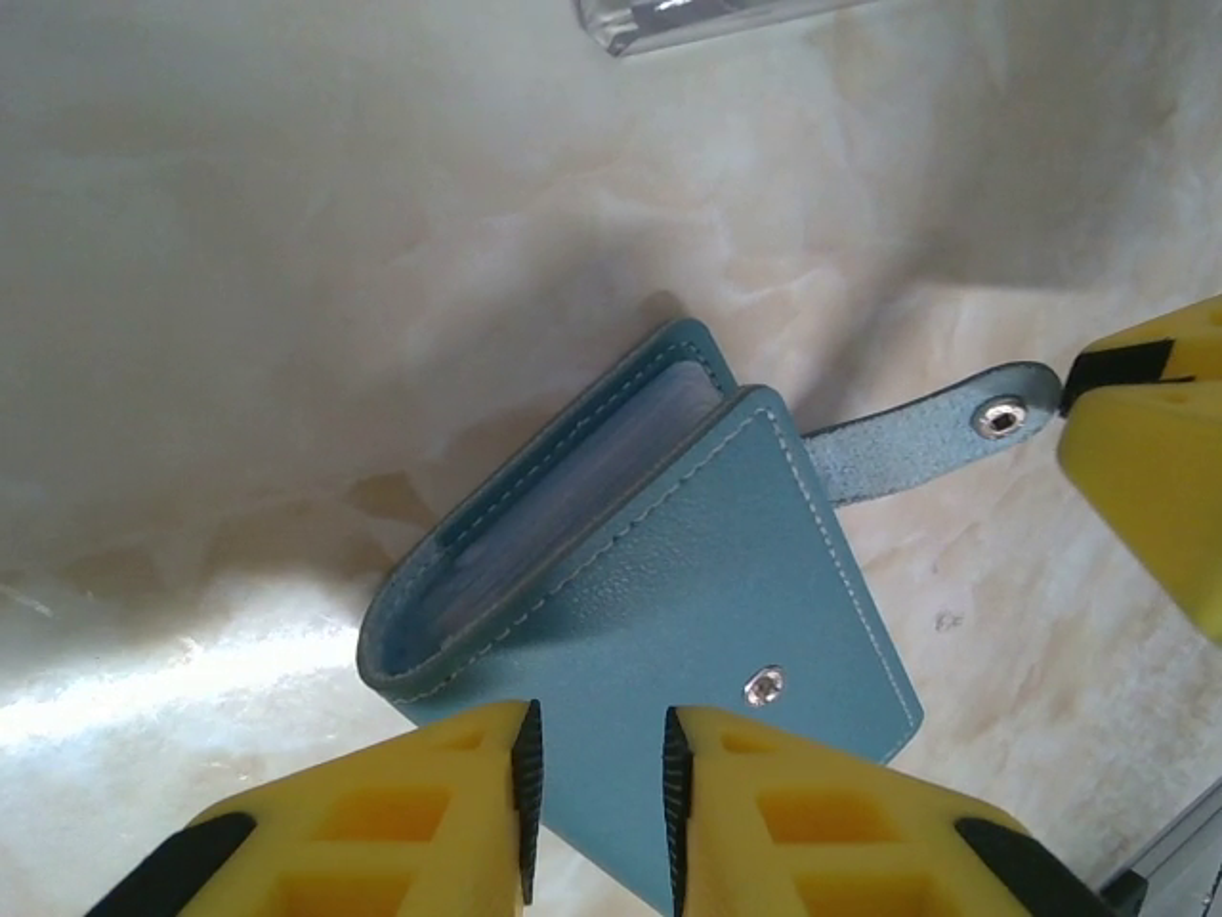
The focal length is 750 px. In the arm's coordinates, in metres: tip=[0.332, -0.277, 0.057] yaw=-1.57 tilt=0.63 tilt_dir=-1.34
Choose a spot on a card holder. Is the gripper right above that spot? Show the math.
Card holder: at (652, 562)
Spot straight below the gripper: (545, 684)
Error right in the picture ≈ 0.016 m
Error up in the picture ≈ 0.016 m
Picture right, in the arm's axes = (cos(yaw), sin(yaw)) = (cos(-1.57), sin(-1.57)) = (0.001, -1.000)
Picture up, in the arm's axes = (-sin(yaw), cos(yaw)) = (1.000, 0.001)
Move = error right * picture right + error up * picture up = 0.016 * (0.001, -1.000) + 0.016 * (1.000, 0.001) = (0.016, -0.016) m
New position = tip + move = (0.332, -0.277) + (0.016, -0.016) = (0.348, -0.293) m
Distance to move = sqrt(0.016^2 + (-0.016)^2) = 0.023 m
Lined up (within 0.02 m)? 0.023 >= 0.02, so no
